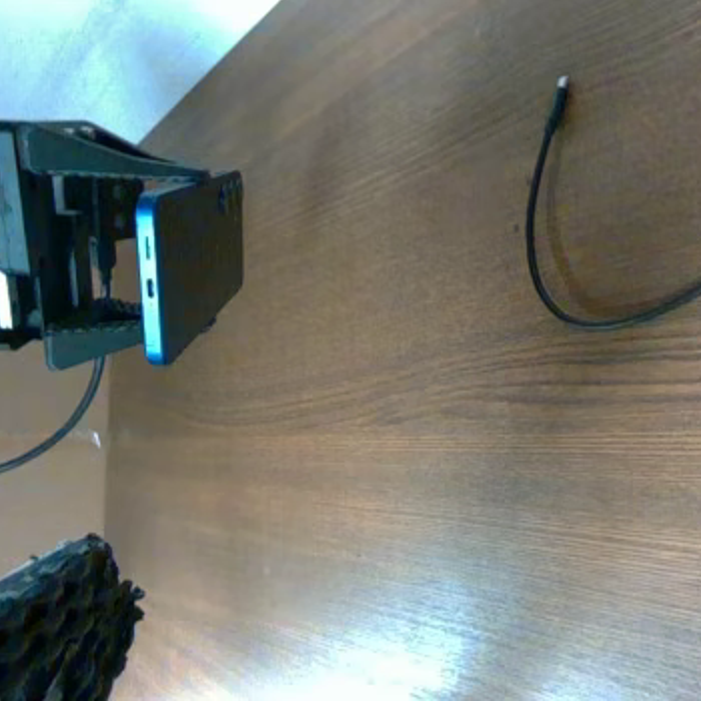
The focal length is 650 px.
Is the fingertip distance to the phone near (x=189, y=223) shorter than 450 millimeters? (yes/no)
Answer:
yes
